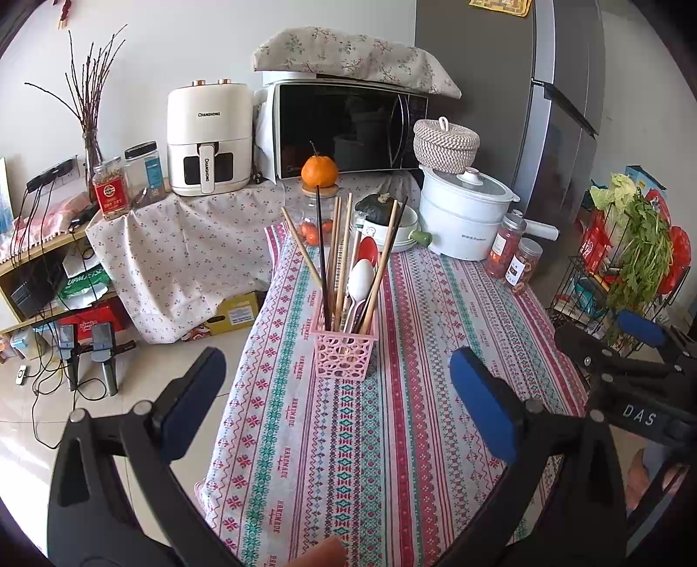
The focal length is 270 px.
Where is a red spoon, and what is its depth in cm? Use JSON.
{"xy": [366, 249], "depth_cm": 33.7}
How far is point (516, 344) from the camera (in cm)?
39.5
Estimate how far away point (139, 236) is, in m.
0.545
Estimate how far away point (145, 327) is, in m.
0.643
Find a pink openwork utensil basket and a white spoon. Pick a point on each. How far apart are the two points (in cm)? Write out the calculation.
Pink openwork utensil basket: pixel (342, 355), depth: about 31.6 cm
White spoon: pixel (361, 274), depth: about 32.3 cm
Difference in the image plane: about 10.1 cm
Depth difference = 32.3 - 31.6 = 0.7 cm
Distance = sqrt(difference in the image plane^2 + depth difference^2) = sqrt(10.1^2 + 0.7^2) = 10.1 cm
